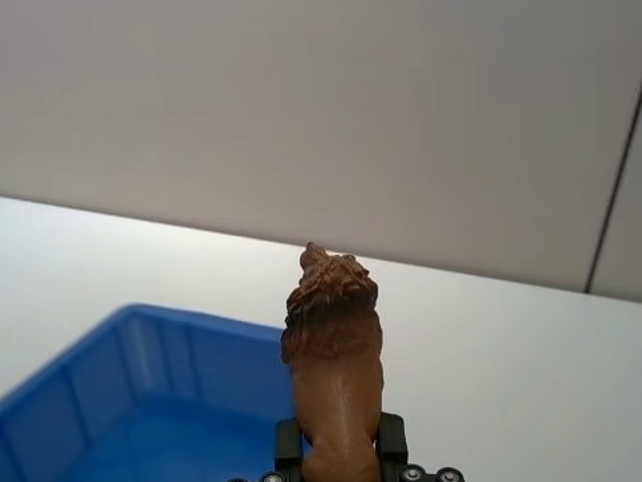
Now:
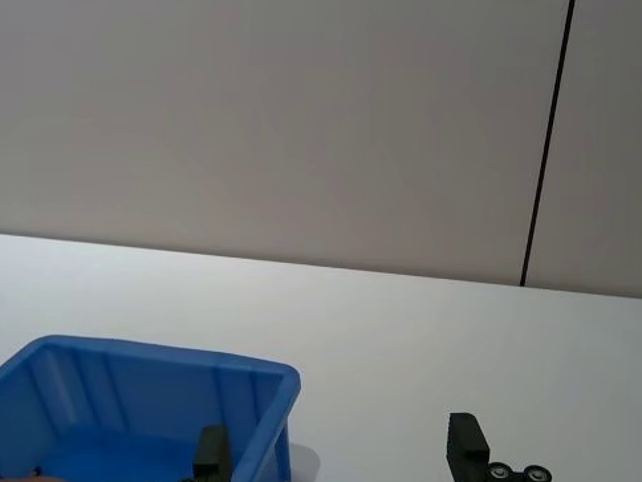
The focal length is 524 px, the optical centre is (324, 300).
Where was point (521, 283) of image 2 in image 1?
[587, 290]
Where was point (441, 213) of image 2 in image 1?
[509, 212]
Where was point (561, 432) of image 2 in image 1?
[625, 437]
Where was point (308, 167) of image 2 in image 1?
[379, 160]
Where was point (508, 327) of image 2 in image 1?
[572, 330]
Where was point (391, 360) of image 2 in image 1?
[453, 353]
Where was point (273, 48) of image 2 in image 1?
[355, 41]
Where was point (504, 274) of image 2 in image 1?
[570, 278]
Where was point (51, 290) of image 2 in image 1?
[126, 264]
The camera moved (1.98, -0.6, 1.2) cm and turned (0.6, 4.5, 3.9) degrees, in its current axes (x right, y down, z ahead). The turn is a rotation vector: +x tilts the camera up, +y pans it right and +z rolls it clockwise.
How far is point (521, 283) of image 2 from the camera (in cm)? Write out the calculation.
Match in image 1: (587, 290)
Lens distortion: small
Corrected for the turn = (587, 290) rotated by (-0.6, -4.5, -3.9) degrees = (536, 280)
Shift in x = 536 - 521 = 15 px
Pixels from centre = 536 - 324 = 212 px
Depth = (focal length * move right - pixels from centre * move ahead) / shift = (524 * 1.98 - 212 * 1.2) / 15 = (1037.52 - 254.4) / 15 = 783.12 / 15 = 52.2 cm
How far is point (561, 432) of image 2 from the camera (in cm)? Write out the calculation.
Match in image 1: (625, 437)
Lens distortion: small
Corrected for the turn = (625, 437) rotated by (-0.6, -4.5, -3.9) degrees = (582, 418)
Shift in x = 582 - 561 = 21 px
Pixels from centre = 582 - 324 = 258 px
Depth = (focal length * move right - pixels from centre * move ahead) / shift = (524 * 1.98 - 258 * 1.2) / 21 = (1037.52 - 309.6) / 21 = 727.92 / 21 = 34.7 cm
